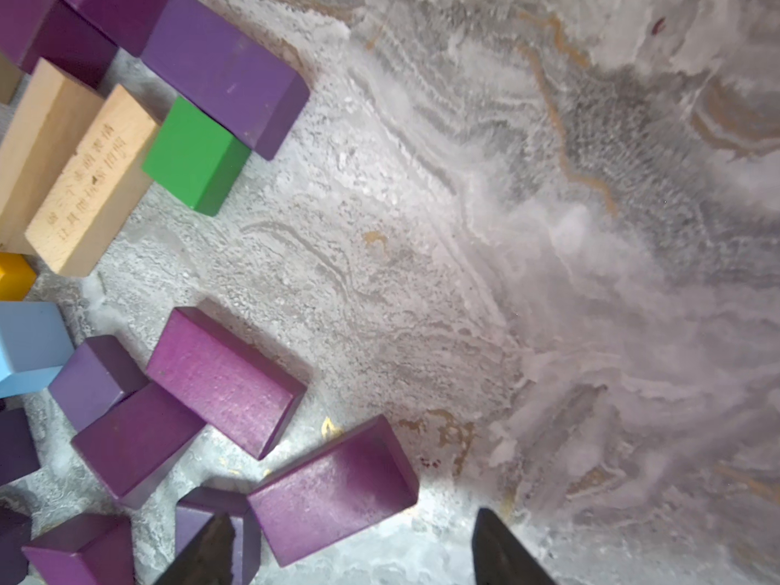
Which way is the green block at (195, 160) from the gripper, left or right?
Answer:
left
To get my fingers lined up with the purple cube at (206, 365), which way and how far do I move sideways? No need to be exact.
Answer:
left by 55 millimeters
Along the tool's pointing axis, how far past the tip is the green block at (195, 160)? No need to be exact.
Answer:
87 millimeters
Determine the axial distance between the fingertips and the purple cube at (206, 365). No need to be exact.
Answer:
57 millimeters
How far in front of the end effector tip, along its axis, is the purple bar at (352, 484)? No need to be exact.
Answer:
31 millimeters
For alignment with the green block at (195, 160), how much vertical motion in the tool frame does the gripper need? No need to be exact.
Answer:
up by 76 millimeters
